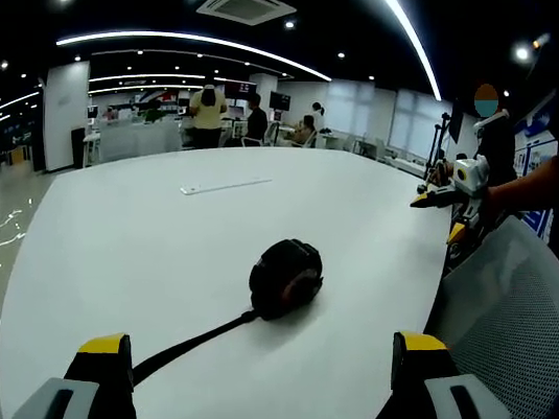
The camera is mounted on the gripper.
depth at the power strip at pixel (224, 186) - 60.9 cm.
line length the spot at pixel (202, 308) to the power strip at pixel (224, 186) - 42.4 cm.
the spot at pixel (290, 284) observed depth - 22.1 cm.
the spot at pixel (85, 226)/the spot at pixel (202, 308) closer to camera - The spot at pixel (202, 308).
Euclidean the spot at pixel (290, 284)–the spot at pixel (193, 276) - 14.1 cm.
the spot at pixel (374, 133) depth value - 561.1 cm.
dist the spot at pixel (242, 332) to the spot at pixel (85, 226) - 40.1 cm.
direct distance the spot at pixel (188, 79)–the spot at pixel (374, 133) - 580.2 cm.
